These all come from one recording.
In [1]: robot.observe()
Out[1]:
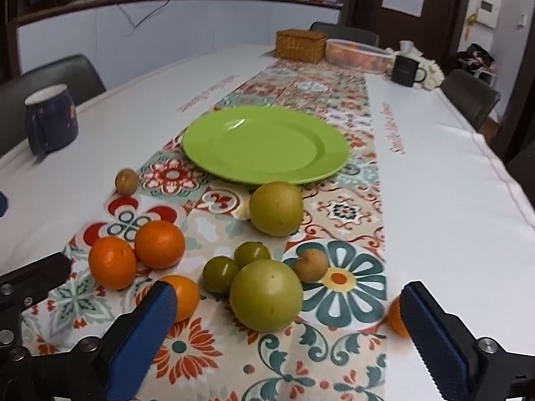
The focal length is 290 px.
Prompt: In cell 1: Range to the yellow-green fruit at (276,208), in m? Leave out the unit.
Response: 0.239

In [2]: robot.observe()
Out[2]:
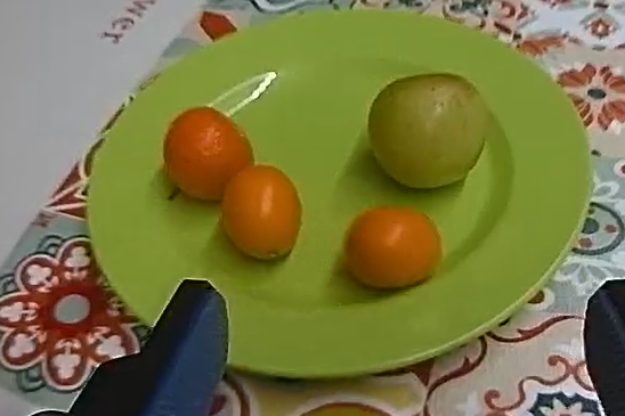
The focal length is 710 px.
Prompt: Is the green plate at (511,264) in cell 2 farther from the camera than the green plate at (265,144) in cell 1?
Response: No.

